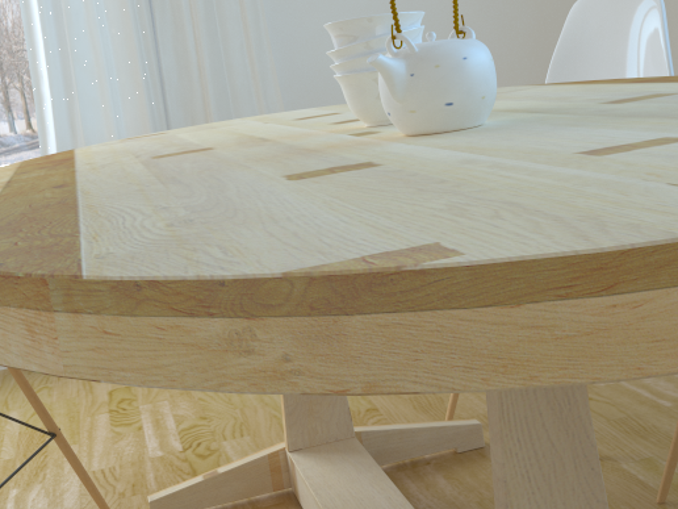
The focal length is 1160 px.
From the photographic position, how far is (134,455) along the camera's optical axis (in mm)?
2742

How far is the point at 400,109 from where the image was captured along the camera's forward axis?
4.56ft

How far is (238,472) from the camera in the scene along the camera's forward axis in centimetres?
231

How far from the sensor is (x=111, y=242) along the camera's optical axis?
855mm

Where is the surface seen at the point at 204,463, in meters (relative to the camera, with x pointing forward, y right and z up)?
(2.61, -0.29, -0.45)

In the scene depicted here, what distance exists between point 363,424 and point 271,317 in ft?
6.87

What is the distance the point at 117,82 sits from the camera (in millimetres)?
3676

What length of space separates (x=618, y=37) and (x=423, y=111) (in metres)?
1.35

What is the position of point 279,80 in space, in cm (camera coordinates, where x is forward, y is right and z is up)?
(390, -20, 58)

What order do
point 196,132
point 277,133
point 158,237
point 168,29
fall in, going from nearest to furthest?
point 158,237 < point 277,133 < point 196,132 < point 168,29

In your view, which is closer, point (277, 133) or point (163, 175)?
point (163, 175)

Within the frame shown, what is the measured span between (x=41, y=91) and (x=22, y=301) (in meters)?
3.05

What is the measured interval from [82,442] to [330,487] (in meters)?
1.03

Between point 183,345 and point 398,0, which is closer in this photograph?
point 183,345

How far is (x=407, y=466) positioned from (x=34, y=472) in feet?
2.95

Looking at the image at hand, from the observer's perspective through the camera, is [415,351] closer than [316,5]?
Yes

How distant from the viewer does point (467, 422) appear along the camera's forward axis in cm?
242

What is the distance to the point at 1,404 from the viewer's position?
339 cm

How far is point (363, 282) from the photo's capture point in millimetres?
604

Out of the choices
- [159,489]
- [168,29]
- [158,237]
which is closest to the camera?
[158,237]

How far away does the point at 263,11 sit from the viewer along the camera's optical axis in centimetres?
379

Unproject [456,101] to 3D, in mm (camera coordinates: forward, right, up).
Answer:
(1368, 140, 181)

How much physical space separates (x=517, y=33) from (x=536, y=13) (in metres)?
0.10
